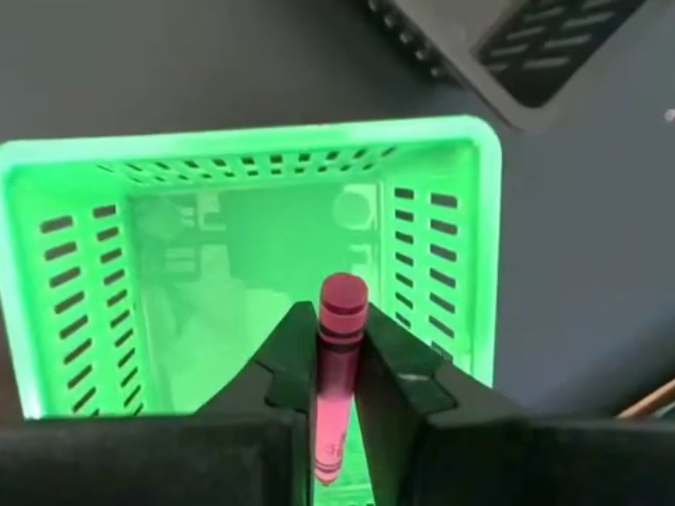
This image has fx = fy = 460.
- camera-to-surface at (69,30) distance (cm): 13.6
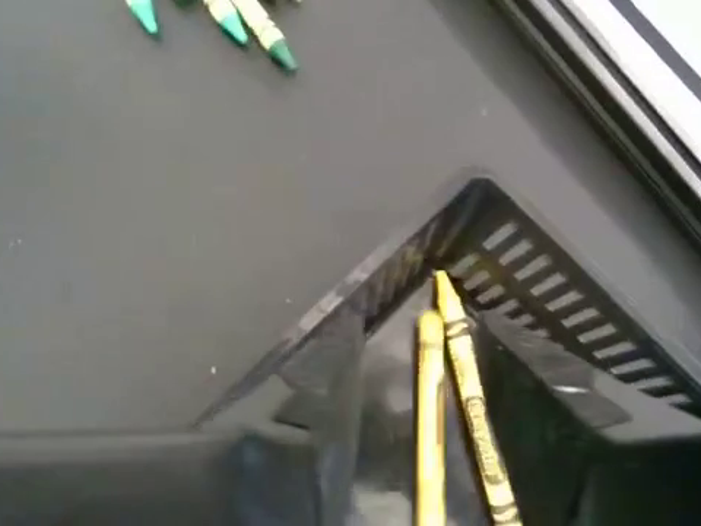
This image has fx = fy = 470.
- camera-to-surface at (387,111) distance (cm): 19.5
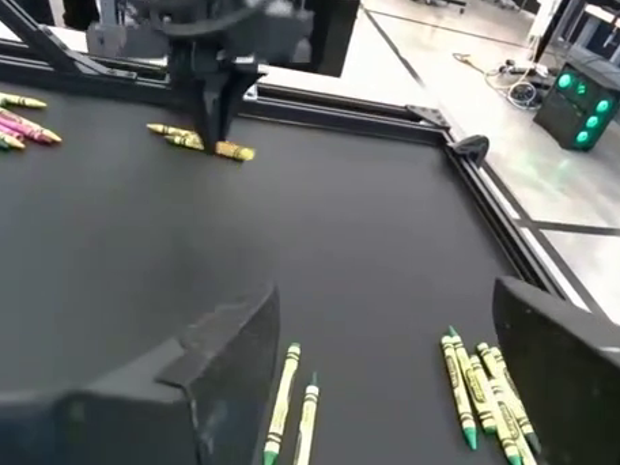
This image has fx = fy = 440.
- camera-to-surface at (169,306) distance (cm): 34.3
